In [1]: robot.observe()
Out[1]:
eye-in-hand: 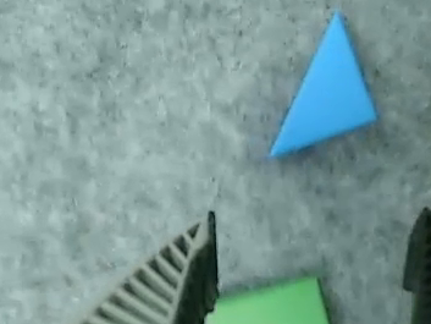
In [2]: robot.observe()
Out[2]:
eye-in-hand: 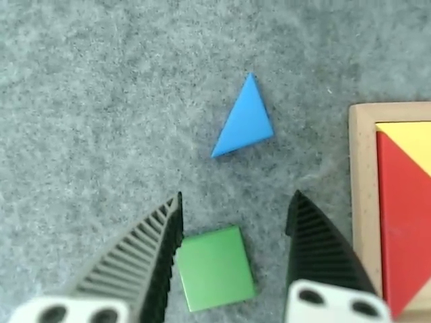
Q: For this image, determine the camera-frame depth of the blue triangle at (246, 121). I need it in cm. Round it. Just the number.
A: 15
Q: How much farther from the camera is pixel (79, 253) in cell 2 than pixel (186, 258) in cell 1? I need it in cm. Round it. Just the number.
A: 5
